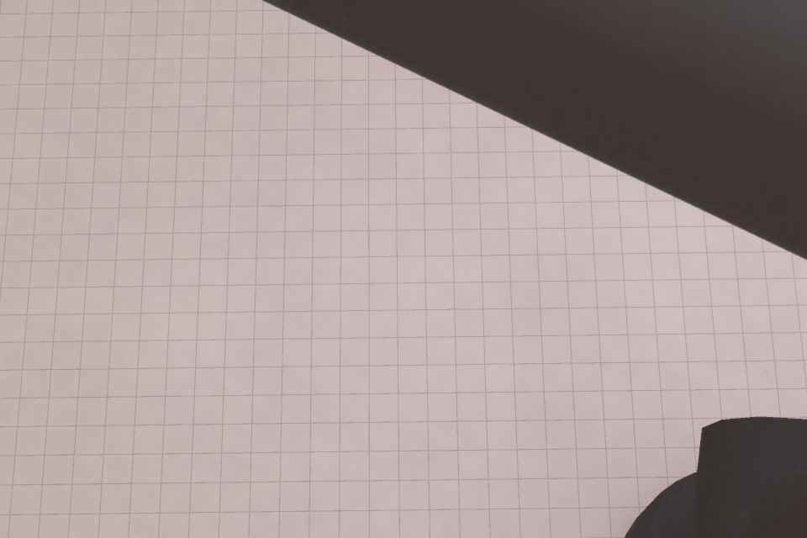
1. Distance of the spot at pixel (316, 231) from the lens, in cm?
roughly 59.5cm
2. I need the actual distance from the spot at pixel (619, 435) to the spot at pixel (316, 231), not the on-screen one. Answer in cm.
roughly 15.5cm
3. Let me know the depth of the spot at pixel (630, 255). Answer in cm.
roughly 59.1cm
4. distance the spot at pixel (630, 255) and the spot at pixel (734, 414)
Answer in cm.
roughly 8.0cm
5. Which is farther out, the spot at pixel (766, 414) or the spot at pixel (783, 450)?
the spot at pixel (766, 414)
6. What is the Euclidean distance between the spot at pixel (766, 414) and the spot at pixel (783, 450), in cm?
roughly 14.6cm
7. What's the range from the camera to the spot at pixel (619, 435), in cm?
roughly 56.4cm
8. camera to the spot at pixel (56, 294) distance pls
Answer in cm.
roughly 58.7cm
